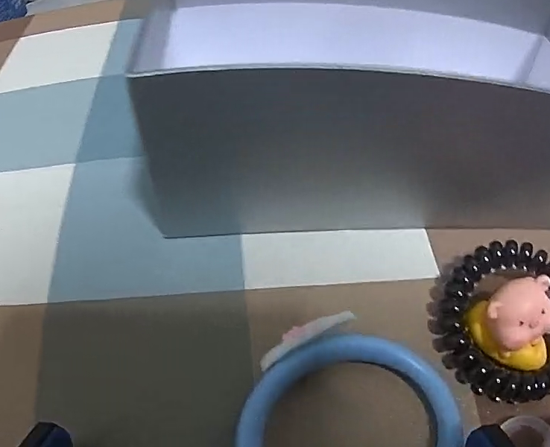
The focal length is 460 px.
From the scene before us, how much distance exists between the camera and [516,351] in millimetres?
116

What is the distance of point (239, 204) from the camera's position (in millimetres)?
138

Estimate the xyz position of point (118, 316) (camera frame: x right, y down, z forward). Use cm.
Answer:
(-4.6, 2.6, 12.8)

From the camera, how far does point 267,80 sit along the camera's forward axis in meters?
0.104

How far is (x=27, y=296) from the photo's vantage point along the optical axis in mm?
130

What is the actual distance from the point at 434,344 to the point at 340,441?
0.136 feet

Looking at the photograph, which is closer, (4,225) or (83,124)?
(4,225)

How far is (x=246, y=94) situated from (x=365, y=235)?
67mm

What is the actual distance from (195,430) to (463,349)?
3.06 inches

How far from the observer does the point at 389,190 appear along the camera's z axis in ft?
0.452

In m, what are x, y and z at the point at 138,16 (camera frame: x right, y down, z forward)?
(-0.079, -0.127, 0.248)

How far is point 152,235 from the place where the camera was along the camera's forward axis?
147 mm

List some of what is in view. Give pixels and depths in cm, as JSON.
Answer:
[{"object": "checked tablecloth", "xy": [148, 241], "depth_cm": 14.6}]

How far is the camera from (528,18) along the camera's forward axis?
0.182 m

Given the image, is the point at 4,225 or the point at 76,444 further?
the point at 4,225

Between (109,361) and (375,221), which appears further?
(375,221)

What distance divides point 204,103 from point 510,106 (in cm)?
8.0

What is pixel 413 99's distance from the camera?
110 millimetres
